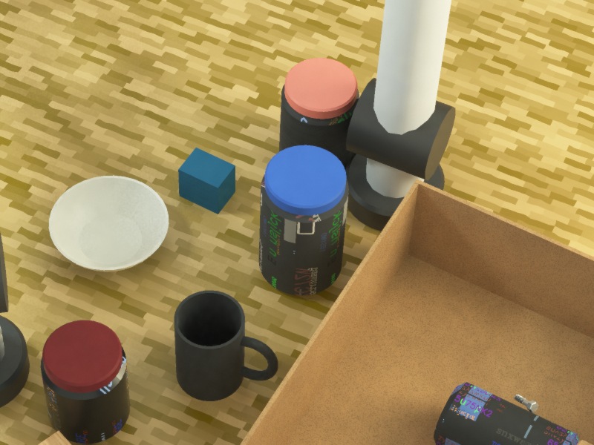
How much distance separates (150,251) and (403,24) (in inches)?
14.21

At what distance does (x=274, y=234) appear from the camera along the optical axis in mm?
1631

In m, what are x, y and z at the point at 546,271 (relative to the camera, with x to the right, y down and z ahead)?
(0.245, 0.048, 1.639)

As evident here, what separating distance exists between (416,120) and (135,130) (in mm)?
347

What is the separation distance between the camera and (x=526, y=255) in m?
1.64

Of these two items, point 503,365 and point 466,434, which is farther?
point 503,365

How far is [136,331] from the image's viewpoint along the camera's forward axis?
166.8cm

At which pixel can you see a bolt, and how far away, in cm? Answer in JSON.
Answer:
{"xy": [529, 404], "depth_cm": 156.4}

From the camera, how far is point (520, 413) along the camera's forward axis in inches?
60.88

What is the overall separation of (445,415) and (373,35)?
550 millimetres

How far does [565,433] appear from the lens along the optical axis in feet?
5.04

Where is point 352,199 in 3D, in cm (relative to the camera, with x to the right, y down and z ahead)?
(5.8, -2.4, 174.6)

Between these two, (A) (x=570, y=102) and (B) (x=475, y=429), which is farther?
(A) (x=570, y=102)

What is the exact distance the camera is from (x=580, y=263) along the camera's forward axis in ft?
5.26

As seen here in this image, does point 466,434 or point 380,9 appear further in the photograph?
point 380,9

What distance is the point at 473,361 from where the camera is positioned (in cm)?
165.6

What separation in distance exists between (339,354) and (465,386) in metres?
0.14

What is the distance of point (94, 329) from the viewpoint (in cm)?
154.1
